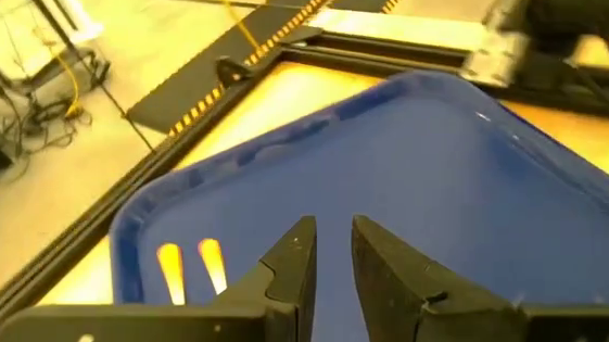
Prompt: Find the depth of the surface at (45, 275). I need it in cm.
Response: The surface at (45, 275) sits about 35.3 cm away.

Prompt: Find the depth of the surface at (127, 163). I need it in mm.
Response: I'd say 1843 mm.

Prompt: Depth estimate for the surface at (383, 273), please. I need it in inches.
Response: Close to 3.0 in.

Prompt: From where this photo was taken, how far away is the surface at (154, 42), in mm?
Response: Close to 2694 mm.

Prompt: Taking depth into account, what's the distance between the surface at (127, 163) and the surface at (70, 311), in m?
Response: Somewhere around 2.025 m.

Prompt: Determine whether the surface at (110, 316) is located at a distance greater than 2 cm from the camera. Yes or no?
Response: Yes

